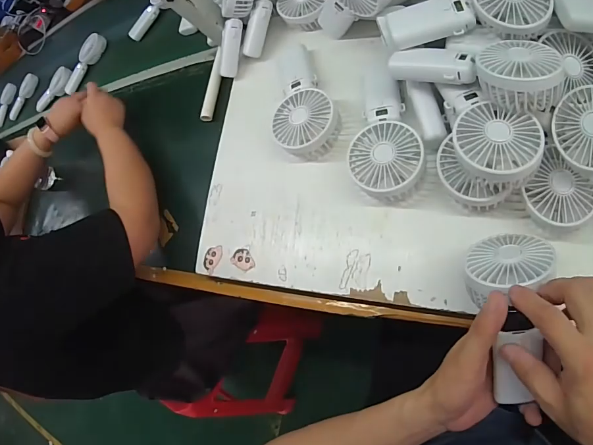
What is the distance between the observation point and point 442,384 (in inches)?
11.17

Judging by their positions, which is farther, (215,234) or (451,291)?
(215,234)

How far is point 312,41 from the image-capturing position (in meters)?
0.56

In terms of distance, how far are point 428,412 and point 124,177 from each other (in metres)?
0.57

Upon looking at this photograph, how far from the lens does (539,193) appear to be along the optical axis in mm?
344

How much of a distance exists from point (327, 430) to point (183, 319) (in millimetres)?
476

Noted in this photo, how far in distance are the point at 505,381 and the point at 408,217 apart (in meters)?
0.21

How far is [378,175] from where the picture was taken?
1.415 feet

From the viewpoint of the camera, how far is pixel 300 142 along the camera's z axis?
48.9cm

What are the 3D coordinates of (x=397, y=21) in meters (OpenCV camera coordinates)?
(0.108, -0.213, 0.383)

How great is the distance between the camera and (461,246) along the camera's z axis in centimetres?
40.6

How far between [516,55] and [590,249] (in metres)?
0.21

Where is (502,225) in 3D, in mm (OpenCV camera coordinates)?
(219, 0, 394)

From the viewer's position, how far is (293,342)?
114.8cm

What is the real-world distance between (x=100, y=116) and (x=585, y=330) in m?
0.78

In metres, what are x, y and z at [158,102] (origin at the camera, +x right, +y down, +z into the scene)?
(-0.268, -0.240, 0.747)

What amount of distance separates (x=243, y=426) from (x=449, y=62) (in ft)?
4.33

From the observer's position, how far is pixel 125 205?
607 millimetres

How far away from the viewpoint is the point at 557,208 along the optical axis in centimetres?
33.1
